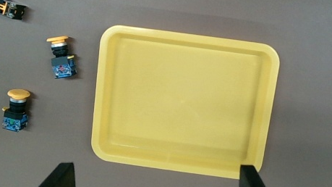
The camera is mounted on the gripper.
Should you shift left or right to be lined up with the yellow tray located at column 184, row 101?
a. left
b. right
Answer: b. right
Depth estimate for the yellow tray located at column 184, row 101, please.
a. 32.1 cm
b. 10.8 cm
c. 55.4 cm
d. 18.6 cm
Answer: c. 55.4 cm
